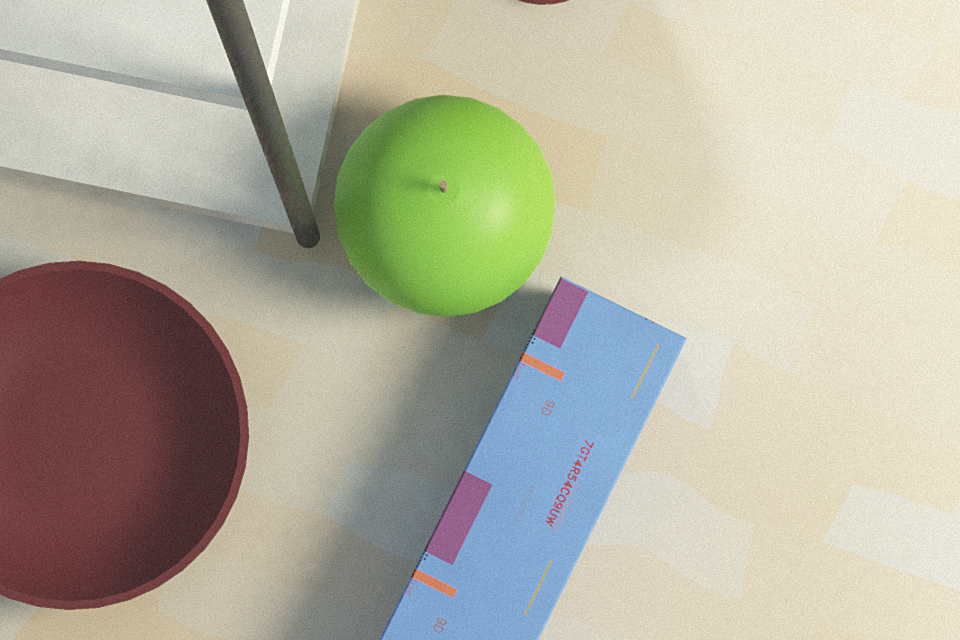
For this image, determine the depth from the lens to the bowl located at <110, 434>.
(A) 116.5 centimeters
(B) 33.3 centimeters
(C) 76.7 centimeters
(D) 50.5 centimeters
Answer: A
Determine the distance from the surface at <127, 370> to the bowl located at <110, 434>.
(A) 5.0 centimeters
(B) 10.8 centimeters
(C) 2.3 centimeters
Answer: C
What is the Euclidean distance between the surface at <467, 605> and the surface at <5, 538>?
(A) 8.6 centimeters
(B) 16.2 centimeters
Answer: B
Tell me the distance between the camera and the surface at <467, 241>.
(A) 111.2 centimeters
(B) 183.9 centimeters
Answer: A
